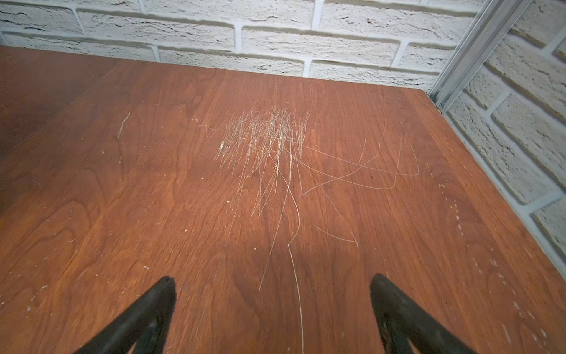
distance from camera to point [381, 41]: 14 in.
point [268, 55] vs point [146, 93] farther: Point [268, 55].
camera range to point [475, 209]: 8 in.
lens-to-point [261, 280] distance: 6 in.
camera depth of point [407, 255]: 7 in.
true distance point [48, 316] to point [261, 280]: 6 in.
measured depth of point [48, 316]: 5 in.
